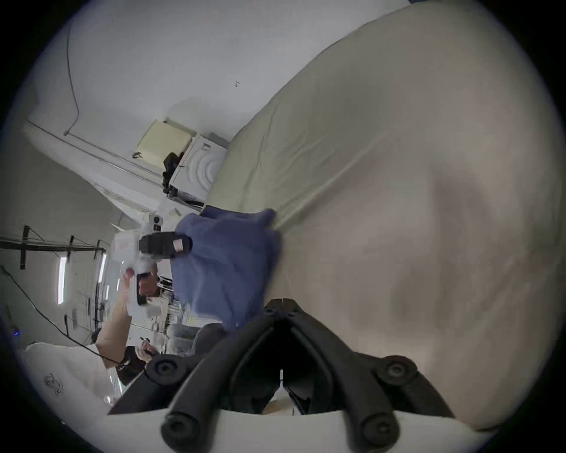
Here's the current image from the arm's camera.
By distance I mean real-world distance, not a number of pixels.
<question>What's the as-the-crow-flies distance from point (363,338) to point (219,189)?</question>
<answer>85.7 cm</answer>
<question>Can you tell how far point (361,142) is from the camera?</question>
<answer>16.8 cm</answer>
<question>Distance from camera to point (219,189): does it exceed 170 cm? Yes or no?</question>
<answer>no</answer>
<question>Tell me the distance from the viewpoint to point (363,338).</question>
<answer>10.4 cm</answer>
